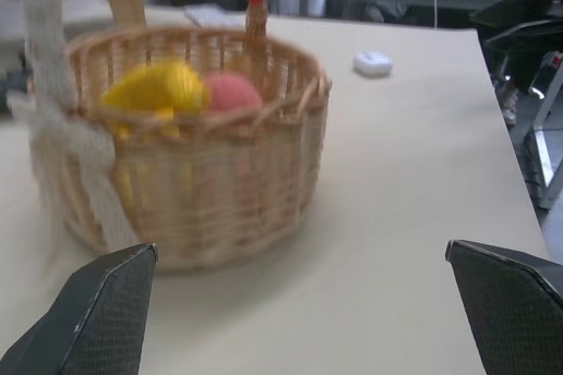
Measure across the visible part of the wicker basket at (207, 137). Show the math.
True size ≈ 16.6 cm
Edge pixels: (36, 99), (319, 163)
Apparent size = √((319 - 36)² + (163 - 99)²) = 290 px
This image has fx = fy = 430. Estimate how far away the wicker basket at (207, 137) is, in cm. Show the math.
Distance = focal length × true size / apparent size = 430 × 16.6 / 290 = 24.6 cm
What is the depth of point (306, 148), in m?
0.26
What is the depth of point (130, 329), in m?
0.08
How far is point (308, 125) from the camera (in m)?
0.25
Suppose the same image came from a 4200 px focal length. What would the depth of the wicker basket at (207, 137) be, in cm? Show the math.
Distance = focal length × true size / apparent size = 4200 × 16.6 / 290 = 240.4 cm
